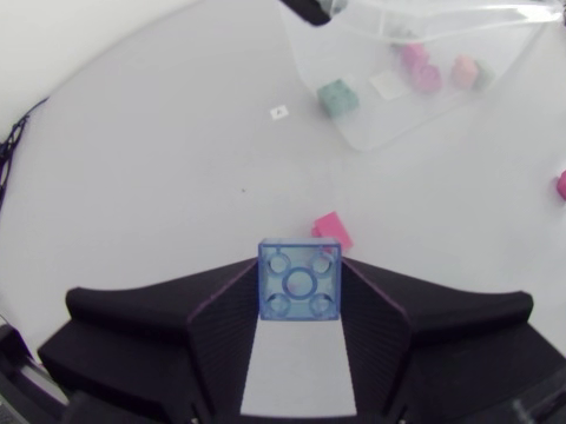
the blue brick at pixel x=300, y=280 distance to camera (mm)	98
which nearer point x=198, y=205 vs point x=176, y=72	point x=198, y=205
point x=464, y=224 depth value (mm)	218
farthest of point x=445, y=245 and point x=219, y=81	point x=219, y=81
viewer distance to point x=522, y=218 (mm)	206
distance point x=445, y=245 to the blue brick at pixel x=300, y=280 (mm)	186
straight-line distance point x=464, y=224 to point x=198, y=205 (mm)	266
